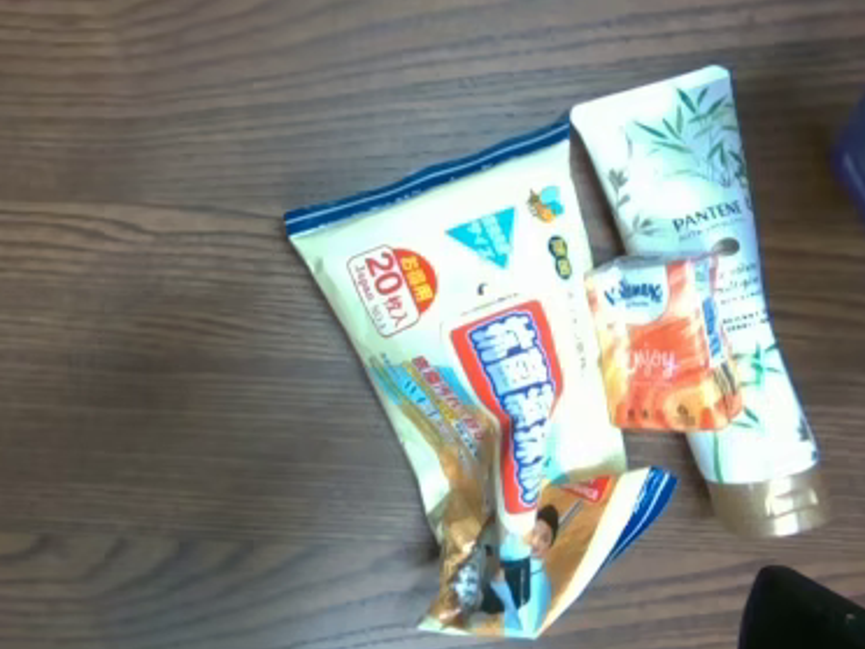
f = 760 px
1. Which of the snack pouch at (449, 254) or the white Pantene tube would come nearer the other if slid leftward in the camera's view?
the white Pantene tube
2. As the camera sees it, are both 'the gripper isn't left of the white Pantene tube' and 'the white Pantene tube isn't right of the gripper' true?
no
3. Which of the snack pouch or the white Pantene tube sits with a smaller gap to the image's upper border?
the white Pantene tube
